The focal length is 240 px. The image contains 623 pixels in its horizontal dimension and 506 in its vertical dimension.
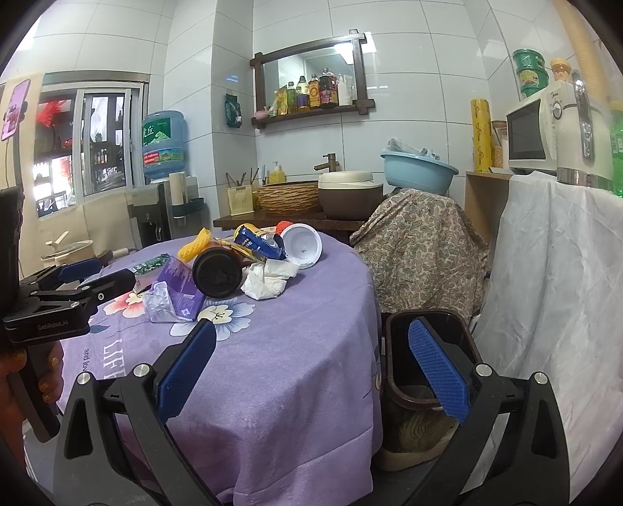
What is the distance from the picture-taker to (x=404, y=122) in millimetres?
1089

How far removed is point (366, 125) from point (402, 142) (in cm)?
37.2

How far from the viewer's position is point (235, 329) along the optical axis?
1.000 ft

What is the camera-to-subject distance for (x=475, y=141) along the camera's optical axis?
0.837m

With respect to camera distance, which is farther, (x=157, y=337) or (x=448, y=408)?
(x=157, y=337)

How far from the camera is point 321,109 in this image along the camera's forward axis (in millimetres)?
1148

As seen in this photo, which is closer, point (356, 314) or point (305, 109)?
point (356, 314)

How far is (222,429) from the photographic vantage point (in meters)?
0.162

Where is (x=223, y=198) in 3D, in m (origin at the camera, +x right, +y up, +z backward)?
(-0.500, 0.296, -1.248)

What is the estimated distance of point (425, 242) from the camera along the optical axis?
0.810 meters

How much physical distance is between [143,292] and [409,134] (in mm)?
1329

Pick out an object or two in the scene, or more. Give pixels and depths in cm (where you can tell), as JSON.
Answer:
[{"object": "white draped counter", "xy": [553, 292]}, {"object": "cloth-covered chair", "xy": [424, 248], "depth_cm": 81.6}, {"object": "dark trash bin", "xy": [400, 363], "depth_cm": 62.7}]

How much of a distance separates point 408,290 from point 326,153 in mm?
895

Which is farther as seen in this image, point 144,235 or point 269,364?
point 144,235

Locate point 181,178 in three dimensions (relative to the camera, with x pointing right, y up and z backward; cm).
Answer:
(-65.8, 36.5, -103.0)

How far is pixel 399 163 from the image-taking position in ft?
2.801

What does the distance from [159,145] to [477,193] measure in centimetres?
172.5

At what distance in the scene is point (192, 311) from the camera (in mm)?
337
